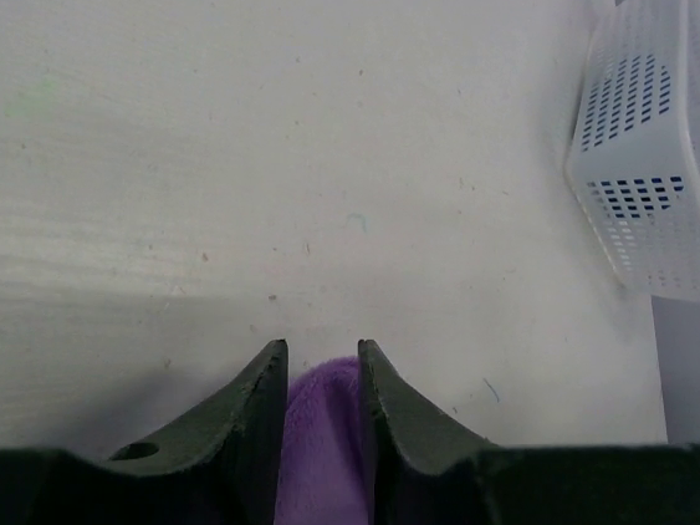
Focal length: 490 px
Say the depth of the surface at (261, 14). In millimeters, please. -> Close to 212 mm.
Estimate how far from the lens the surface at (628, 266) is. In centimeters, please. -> It's 50.1 cm away.
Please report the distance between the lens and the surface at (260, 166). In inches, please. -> I'd say 7.9 in.
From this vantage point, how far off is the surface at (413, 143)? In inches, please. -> It's about 11.1 in away.
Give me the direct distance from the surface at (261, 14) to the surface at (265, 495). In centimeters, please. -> Around 19.4 cm, point to point.
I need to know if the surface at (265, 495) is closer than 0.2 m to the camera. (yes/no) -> Yes
